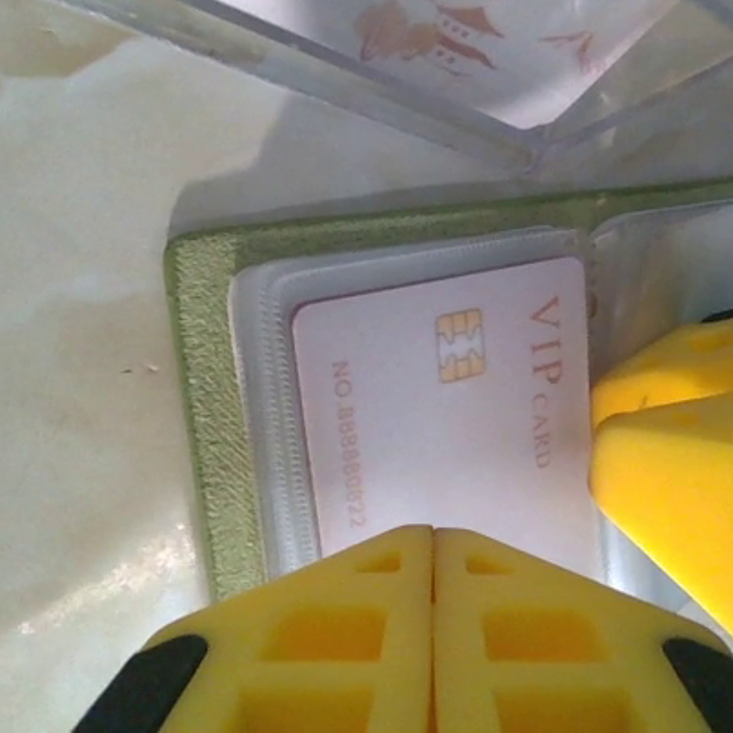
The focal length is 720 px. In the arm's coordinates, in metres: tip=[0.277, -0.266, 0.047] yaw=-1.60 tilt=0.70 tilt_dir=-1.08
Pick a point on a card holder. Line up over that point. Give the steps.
Card holder: at (204, 406)
Where the gripper would land: (352, 508)
Error right in the picture ≈ -0.019 m
Error up in the picture ≈ 0.017 m
Picture right, in the arm's axes = (cos(yaw), sin(yaw)) = (cos(-1.60), sin(-1.60)) = (-0.029, -1.000)
Picture up, in the arm's axes = (-sin(yaw), cos(yaw)) = (1.000, -0.029)
Move = error right × picture right + error up × picture up = -0.019 × (-0.029, -1.000) + 0.017 × (1.000, -0.029) = (0.018, 0.019) m
New position = tip + move = (0.277, -0.266) + (0.018, 0.019) = (0.295, -0.247) m
Length of the move = √(0.018² + 0.019²) = 0.026 m
Lined up already (within 0.02 m)? 0.026 ≥ 0.02, so no
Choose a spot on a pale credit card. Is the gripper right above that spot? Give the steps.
Pale credit card: at (459, 406)
Where the gripper would land: (352, 508)
Error right in the picture ≈ 0.020 m
Error up in the picture ≈ 0.015 m
Picture right, in the arm's axes = (cos(yaw), sin(yaw)) = (cos(-1.60), sin(-1.60)) = (-0.029, -1.000)
Picture up, in the arm's axes = (-sin(yaw), cos(yaw)) = (1.000, -0.029)
Move = error right × picture right + error up × picture up = 0.020 × (-0.029, -1.000) + 0.015 × (1.000, -0.029) = (0.014, -0.020) m
New position = tip + move = (0.277, -0.266) + (0.014, -0.020) = (0.291, -0.286) m
Length of the move = √(0.014² + (-0.020)²) = 0.024 m
Lined up (within 0.02 m)? 0.024 ≥ 0.02, so no
